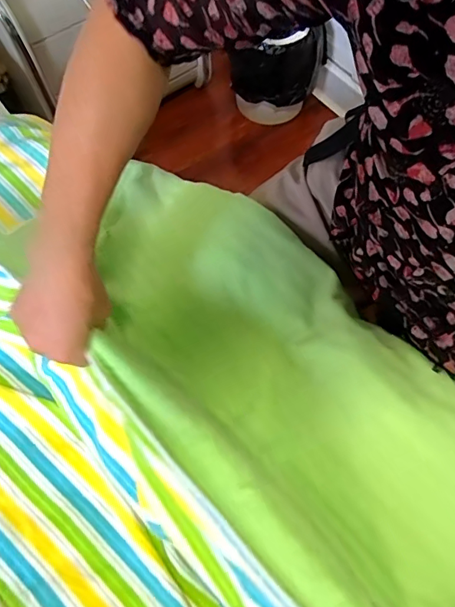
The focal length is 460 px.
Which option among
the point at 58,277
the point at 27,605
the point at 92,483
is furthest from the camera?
the point at 92,483

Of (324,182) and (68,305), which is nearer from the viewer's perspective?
(68,305)

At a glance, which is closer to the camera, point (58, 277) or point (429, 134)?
point (429, 134)

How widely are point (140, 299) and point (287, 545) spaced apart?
0.950 feet

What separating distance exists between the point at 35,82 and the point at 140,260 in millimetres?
728

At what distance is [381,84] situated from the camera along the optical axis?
0.235 metres

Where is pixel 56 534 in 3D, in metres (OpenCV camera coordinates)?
(-0.166, 0.222, 0.480)

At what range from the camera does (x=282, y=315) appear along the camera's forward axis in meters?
0.484

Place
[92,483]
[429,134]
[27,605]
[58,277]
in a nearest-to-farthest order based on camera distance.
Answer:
1. [429,134]
2. [58,277]
3. [27,605]
4. [92,483]

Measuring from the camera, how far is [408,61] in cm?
22.2

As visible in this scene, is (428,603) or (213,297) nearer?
(428,603)

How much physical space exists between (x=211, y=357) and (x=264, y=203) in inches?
7.40

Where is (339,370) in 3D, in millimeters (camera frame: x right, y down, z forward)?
(110, 63, 457)

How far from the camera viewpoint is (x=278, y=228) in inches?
19.96

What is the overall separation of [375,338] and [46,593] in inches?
15.12

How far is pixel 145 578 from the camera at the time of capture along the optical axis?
472 mm

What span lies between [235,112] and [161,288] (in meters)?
0.908

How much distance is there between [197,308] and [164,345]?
54 millimetres

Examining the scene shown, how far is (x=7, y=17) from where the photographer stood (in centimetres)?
84.4

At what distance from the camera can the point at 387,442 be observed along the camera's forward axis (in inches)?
16.89

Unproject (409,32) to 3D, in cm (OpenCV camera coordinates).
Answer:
(8.9, -13.3, 21.1)

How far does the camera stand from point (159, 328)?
0.522 meters

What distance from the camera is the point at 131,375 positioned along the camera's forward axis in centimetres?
40.6
